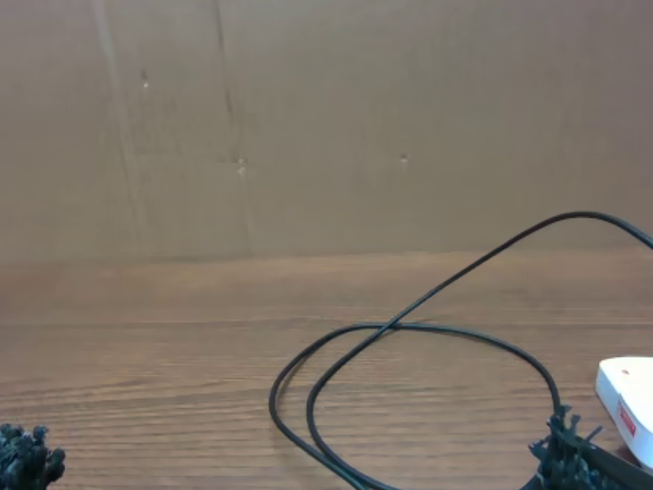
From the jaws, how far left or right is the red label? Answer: Right 0.191 metres.
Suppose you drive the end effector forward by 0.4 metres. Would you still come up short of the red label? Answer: No.
